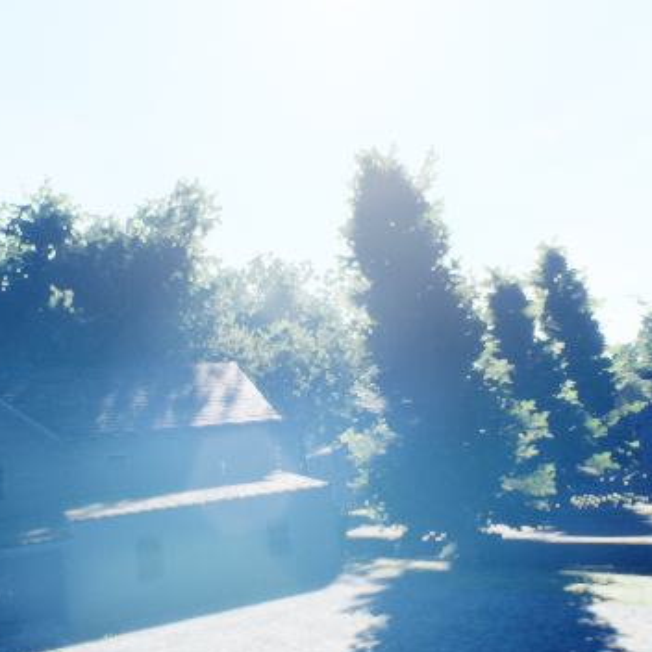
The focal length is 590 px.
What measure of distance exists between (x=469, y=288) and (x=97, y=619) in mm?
17345

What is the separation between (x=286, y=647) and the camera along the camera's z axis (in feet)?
41.8

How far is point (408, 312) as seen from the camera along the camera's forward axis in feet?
70.6

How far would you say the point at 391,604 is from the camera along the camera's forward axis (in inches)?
624

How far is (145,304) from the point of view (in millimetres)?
37997

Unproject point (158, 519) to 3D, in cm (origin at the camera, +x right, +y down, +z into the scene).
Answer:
(-608, 703, 2036)

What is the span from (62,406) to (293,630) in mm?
17083

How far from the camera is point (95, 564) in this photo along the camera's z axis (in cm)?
1891

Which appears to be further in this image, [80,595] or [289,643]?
[80,595]

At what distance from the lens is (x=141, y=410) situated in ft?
89.6

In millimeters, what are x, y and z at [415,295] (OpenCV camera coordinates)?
(3035, -965, 21403)

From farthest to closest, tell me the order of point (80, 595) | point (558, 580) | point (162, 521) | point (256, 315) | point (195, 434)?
point (256, 315) → point (195, 434) → point (162, 521) → point (80, 595) → point (558, 580)

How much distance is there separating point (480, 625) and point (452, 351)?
10483 mm

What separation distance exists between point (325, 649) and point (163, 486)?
14.6 m

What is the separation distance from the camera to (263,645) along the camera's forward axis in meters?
13.1

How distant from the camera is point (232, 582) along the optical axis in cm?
2093

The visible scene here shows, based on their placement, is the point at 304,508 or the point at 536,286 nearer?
the point at 304,508

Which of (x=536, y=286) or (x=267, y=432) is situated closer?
(x=267, y=432)

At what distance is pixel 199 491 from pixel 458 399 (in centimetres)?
1081

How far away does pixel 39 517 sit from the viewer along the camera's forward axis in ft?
71.2

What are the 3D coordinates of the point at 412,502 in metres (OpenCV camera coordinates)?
(2.91, 6.25, 20.67)

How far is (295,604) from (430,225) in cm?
1425

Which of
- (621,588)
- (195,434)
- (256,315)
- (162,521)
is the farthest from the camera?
(256,315)
